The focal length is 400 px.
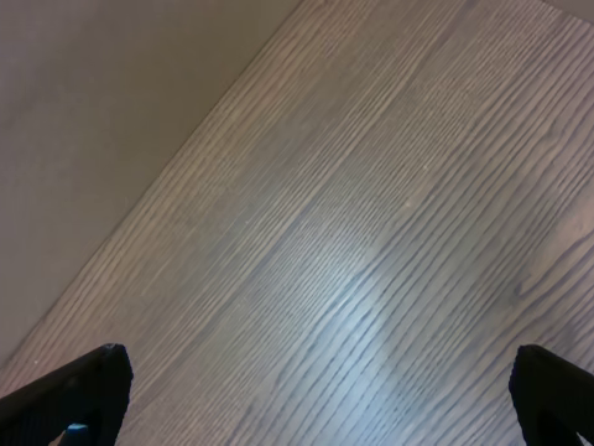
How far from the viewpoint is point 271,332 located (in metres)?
0.403

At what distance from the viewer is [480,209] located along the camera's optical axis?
0.370m

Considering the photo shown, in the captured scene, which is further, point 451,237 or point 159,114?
point 159,114

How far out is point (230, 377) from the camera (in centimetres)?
40.6

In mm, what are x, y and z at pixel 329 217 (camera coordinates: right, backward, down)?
(34, -411, -6)

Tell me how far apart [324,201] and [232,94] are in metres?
0.177

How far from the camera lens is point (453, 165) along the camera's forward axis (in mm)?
386

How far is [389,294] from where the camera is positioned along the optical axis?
37.9cm

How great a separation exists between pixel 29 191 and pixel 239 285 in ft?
0.693

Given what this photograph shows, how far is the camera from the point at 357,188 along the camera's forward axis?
1.342ft

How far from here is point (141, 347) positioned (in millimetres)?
441

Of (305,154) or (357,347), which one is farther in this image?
(305,154)

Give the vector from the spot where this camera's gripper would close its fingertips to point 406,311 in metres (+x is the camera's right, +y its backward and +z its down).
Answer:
(0.099, -0.276, 0.048)

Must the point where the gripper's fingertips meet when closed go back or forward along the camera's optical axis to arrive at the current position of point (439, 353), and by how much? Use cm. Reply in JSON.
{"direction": "forward", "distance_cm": 26.0}

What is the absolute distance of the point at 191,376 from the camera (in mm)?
418

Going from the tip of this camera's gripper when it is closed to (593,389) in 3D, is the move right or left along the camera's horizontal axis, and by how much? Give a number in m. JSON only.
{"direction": "right", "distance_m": 0.047}

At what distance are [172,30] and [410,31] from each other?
0.807 ft

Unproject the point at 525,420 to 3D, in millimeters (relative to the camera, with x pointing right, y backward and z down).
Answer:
(51, -86, 44)

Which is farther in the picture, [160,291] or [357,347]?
[160,291]

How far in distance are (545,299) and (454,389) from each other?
0.112 m

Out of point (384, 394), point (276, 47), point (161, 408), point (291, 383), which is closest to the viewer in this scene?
point (384, 394)

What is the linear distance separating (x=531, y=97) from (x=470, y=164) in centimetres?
8.8

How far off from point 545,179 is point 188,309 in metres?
0.377

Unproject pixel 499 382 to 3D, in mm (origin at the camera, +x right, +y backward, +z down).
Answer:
(175, -337, 137)

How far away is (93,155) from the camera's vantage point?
39.8cm

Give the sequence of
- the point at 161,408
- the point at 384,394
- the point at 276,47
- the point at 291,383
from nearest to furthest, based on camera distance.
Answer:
the point at 384,394 < the point at 291,383 < the point at 161,408 < the point at 276,47

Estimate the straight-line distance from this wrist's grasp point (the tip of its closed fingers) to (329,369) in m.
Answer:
0.305
